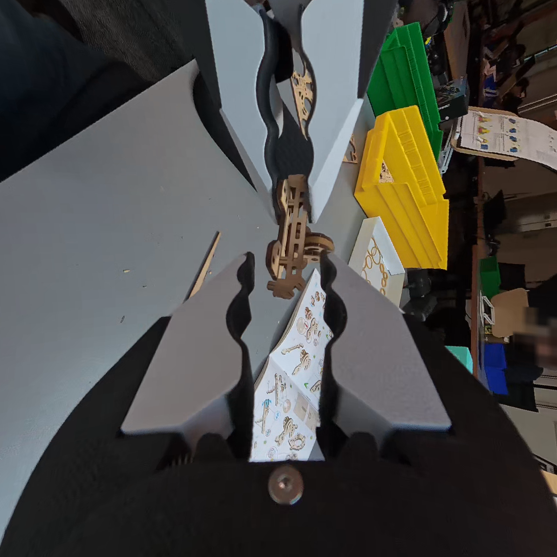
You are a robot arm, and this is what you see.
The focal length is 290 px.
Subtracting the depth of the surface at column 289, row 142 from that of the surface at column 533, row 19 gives 394.2 centimeters.
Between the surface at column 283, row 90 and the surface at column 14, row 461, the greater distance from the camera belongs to the surface at column 283, row 90.
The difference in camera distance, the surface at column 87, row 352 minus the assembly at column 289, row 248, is 5.6 centimeters.
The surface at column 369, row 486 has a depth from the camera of 4.9 centimeters.
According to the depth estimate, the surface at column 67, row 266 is 20.7 centimeters from the camera.
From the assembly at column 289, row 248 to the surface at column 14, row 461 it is 20.4 centimeters.
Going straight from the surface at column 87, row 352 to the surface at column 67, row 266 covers 6.0 centimeters.
